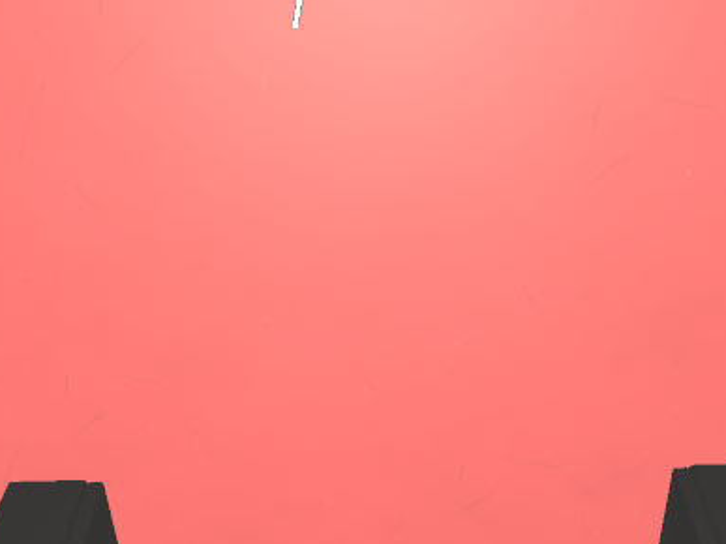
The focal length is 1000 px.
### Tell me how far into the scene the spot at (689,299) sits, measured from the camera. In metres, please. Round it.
0.49 metres.

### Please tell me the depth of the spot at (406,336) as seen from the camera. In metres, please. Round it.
0.52 metres.

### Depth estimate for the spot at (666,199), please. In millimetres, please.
463 millimetres.

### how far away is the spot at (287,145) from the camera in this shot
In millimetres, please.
461 millimetres.

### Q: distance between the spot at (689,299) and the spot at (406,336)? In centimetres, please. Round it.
14 centimetres.

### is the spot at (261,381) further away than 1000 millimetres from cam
Nope.

